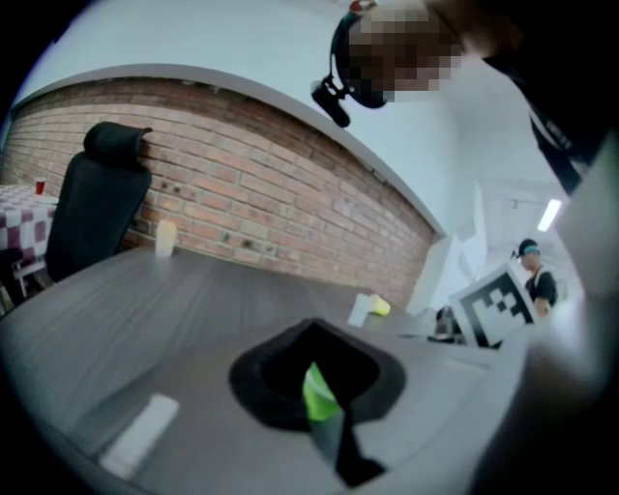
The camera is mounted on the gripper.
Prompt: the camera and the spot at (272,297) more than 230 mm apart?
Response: Yep.

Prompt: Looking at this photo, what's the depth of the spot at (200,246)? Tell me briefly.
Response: About 472 mm.

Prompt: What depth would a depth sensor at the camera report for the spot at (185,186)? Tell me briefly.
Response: Depth: 409 mm.

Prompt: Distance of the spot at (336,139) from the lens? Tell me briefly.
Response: The depth is 540 mm.

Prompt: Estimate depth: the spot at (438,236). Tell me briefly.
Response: I'd say 1089 mm.

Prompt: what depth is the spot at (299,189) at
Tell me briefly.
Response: 580 mm, roughly.

